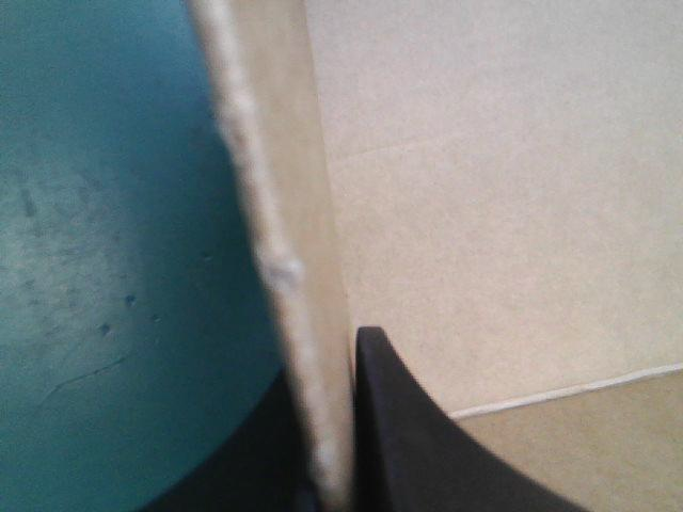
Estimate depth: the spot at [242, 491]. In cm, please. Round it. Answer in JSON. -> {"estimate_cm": 6}
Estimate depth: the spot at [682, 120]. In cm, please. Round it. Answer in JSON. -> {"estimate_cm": 18}
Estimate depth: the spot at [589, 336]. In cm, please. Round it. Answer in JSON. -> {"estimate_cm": 20}
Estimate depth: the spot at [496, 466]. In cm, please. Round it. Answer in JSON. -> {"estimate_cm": 7}
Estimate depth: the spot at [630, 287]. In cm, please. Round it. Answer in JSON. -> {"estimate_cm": 20}
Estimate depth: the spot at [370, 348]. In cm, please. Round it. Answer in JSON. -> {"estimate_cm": 10}
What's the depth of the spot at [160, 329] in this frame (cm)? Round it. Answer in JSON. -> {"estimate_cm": 19}
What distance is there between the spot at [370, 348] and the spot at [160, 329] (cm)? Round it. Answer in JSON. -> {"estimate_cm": 11}
